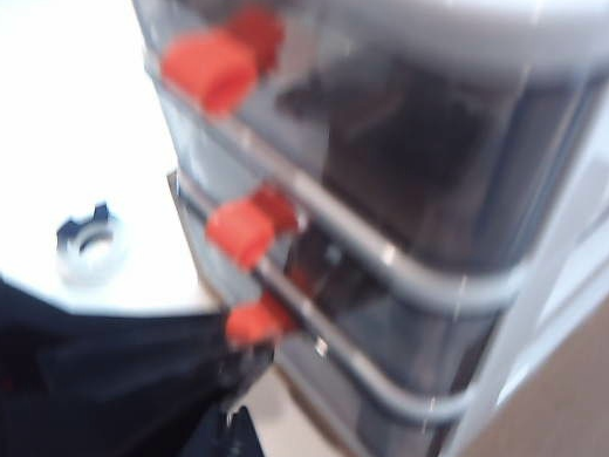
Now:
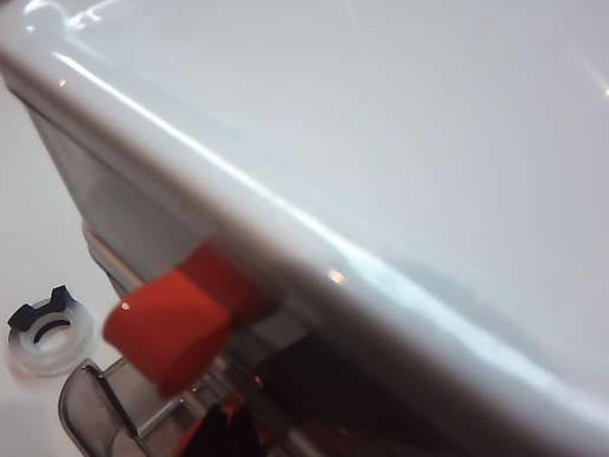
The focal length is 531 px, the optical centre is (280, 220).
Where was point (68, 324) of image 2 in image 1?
[110, 237]
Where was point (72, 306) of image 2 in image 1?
[113, 222]
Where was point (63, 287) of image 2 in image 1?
[105, 206]
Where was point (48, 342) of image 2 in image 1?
[92, 253]
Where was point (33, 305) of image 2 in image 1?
[77, 221]
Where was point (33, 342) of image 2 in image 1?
[79, 251]
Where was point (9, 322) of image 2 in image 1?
[57, 234]
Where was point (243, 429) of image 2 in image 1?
on the gripper
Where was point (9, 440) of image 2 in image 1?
hidden
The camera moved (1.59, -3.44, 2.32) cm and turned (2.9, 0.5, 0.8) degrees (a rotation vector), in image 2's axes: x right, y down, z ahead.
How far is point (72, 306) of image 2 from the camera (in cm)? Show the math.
Match in image 1: (113, 222)
Lens distortion: small
Without the rotation = (113, 222) rotated by (-2.9, -0.5, -0.8) degrees = (108, 251)
Parallax in y = 251 − 306 = -55 px
Pixels from centre = 251 − 220 = 31 px
Depth = (focal length × move down − pixels from centre × move ahead) / parallax = (531 × (-3.44) − 31 × 2.32) / (-55) = (-1826.64 − 71.92) / (-55) = -1898.56 / (-55) = 34.5 cm
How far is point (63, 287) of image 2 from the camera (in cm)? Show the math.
Match in image 1: (105, 206)
Lens distortion: small
Without the rotation = (105, 206) rotated by (-2.9, -0.5, -0.8) degrees = (100, 235)
Parallax in y = 235 − 287 = -52 px
Pixels from centre = 235 − 220 = 15 px
Depth = (focal length × move down − pixels from centre × move ahead) / parallax = (531 × (-3.44) − 15 × 2.32) / (-52) = (-1826.64 − 34.8) / (-52) = -1861.44 / (-52) = 35.8 cm
